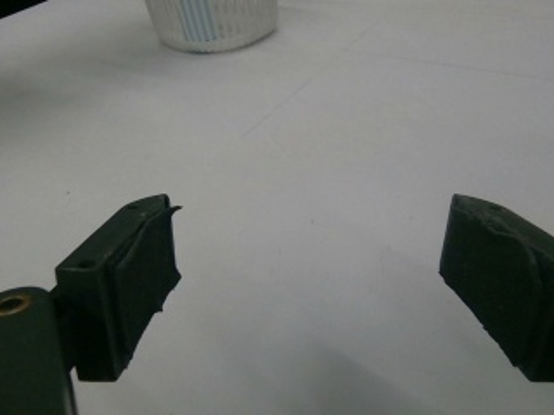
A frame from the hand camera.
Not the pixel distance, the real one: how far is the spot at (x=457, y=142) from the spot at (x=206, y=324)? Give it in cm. 16.2 centimetres
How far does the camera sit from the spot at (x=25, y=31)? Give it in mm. Its depth is about 454 millimetres.
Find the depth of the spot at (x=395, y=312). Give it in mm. Approximately 143 millimetres.
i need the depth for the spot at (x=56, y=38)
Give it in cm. Somewhere near 42.0 centimetres.
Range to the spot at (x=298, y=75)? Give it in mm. About 286 millimetres.
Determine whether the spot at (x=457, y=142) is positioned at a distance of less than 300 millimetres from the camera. Yes
